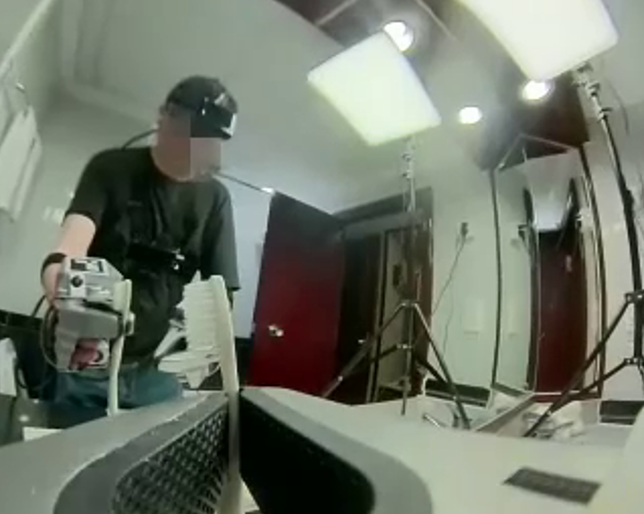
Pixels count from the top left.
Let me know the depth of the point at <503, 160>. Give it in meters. 1.51m
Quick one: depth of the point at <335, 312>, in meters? 2.21m
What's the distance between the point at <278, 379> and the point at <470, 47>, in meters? 1.84m
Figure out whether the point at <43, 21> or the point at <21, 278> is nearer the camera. The point at <43, 21>
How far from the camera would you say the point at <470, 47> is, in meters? 0.89m
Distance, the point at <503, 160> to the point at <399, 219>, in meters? 0.72m
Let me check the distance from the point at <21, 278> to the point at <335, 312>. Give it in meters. 1.94m
